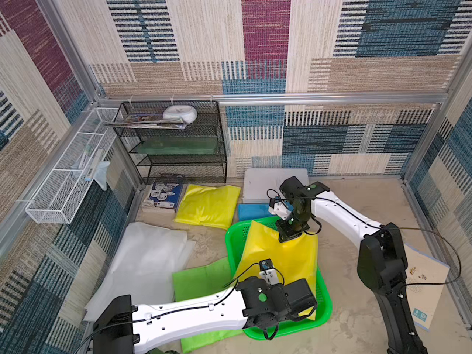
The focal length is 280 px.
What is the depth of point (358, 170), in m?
1.250
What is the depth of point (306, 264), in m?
0.851
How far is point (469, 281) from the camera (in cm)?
90.8
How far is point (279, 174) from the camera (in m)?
1.203
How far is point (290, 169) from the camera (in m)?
1.233
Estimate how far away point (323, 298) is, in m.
0.806
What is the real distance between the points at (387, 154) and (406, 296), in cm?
73.0
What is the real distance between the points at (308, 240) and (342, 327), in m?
0.278
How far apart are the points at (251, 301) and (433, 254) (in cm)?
82.0
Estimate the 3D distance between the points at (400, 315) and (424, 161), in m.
0.758
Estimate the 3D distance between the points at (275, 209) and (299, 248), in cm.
15.1
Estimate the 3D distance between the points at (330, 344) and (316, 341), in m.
0.041
